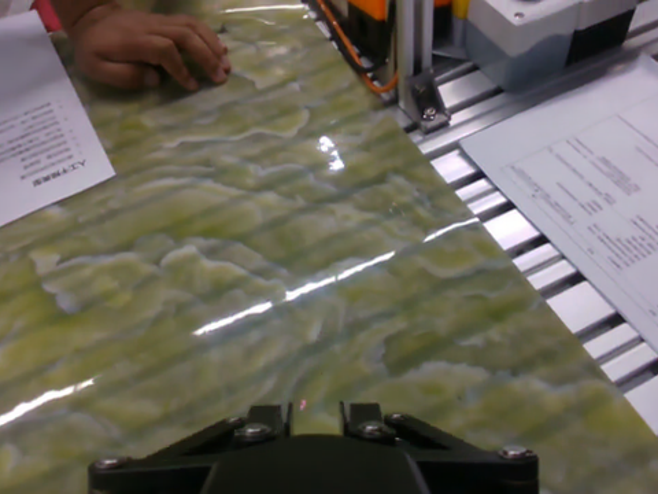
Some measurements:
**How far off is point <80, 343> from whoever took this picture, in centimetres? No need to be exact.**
~46 centimetres

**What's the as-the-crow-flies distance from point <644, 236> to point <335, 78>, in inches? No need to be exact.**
~12 inches

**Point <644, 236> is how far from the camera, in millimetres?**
~464 millimetres

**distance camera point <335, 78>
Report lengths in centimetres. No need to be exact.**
~61 centimetres

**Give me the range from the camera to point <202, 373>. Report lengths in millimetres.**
~432 millimetres

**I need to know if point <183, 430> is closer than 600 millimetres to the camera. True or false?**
true

